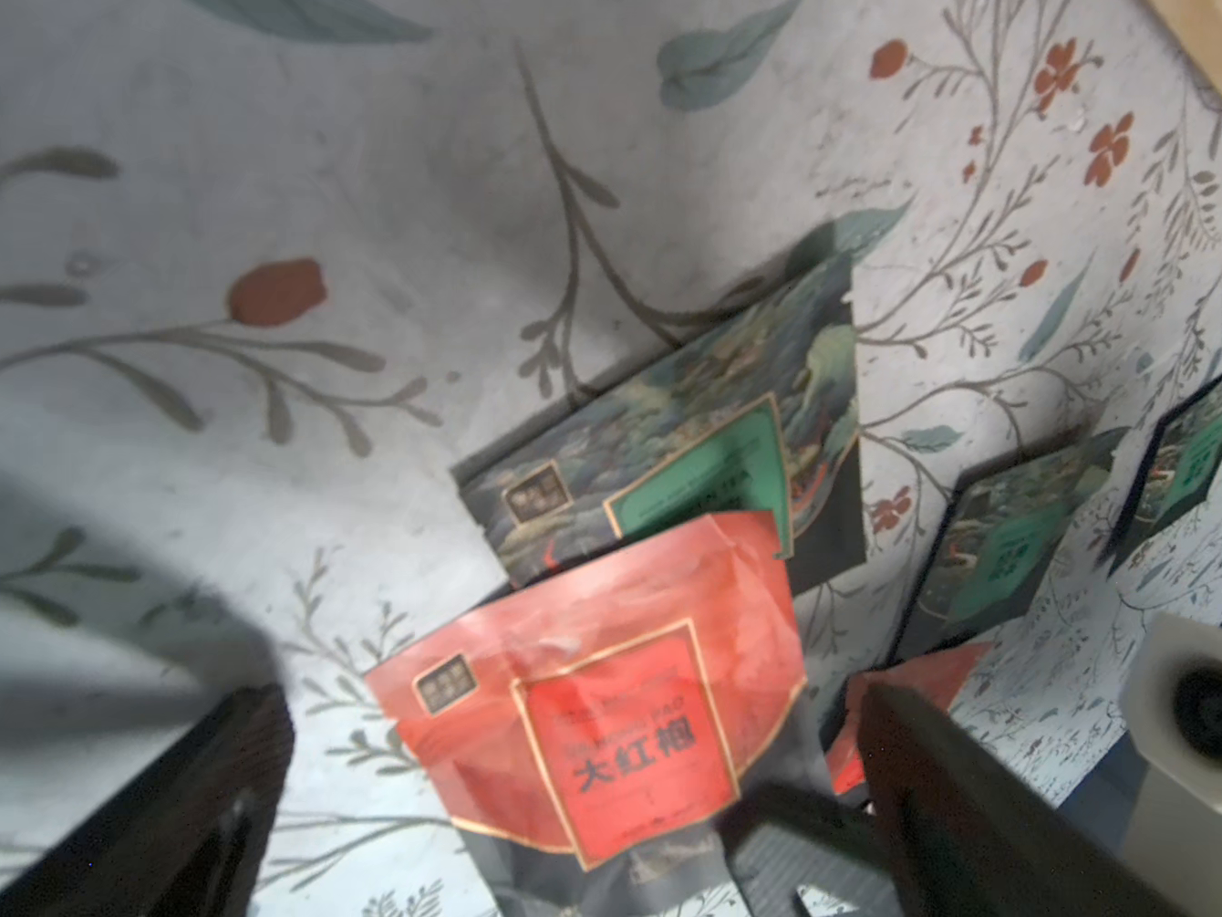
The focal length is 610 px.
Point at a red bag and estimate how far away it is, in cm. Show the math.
Pixel: (595, 710)
Edges: (447, 808), (802, 663)
Size in the image = √((802 − 447)² + (808 − 663)²) = 383 px
Physical size ≈ 7.8 cm
Depth = focal length × physical size / size in the image = 610 × 7.8 / 383 = 12.4 cm
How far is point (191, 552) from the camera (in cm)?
8.3
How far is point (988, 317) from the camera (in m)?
0.150
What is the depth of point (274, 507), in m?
0.086
